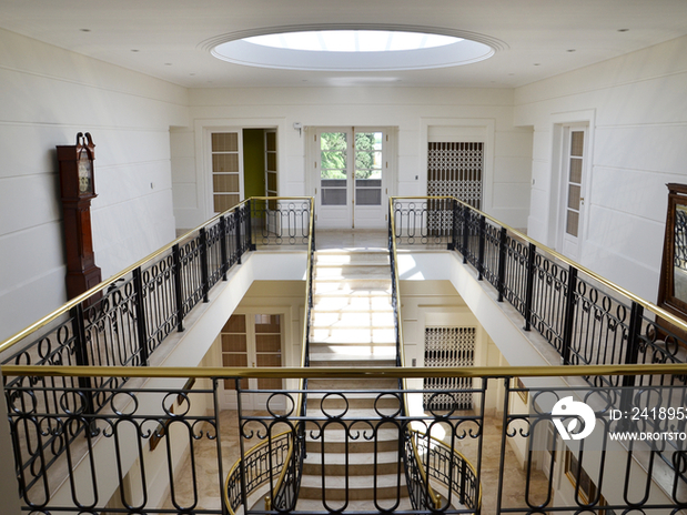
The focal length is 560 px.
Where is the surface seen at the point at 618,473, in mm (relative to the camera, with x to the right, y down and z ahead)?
(1856, 1455, 3768)

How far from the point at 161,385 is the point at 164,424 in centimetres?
262

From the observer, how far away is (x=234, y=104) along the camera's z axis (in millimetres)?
12211

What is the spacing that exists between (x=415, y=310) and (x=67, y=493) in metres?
9.54

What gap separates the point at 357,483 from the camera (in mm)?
8060

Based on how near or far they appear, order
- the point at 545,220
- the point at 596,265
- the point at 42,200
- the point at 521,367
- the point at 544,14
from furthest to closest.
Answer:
1. the point at 545,220
2. the point at 596,265
3. the point at 42,200
4. the point at 544,14
5. the point at 521,367

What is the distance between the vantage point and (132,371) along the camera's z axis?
8.90ft

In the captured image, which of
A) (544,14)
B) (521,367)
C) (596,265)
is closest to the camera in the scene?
(521,367)

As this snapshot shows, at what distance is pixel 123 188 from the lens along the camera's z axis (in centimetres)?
890

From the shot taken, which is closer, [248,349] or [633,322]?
[633,322]

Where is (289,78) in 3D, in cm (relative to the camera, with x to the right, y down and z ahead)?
(-102, -338, 1065)

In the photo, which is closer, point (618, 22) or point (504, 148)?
point (618, 22)

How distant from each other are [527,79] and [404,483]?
297 inches

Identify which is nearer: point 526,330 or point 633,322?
point 633,322

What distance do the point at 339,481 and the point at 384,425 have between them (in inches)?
42.2

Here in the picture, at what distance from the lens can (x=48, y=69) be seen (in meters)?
6.92

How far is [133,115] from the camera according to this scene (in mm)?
9466

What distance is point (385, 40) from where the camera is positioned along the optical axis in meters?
9.96

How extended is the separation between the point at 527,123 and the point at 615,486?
9.07 meters

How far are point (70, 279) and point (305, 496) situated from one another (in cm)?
429

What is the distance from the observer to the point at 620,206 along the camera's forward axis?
24.8ft

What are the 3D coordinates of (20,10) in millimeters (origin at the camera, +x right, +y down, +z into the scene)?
(-2952, -2259, 5217)

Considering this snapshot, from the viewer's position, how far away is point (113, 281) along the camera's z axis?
15.6ft
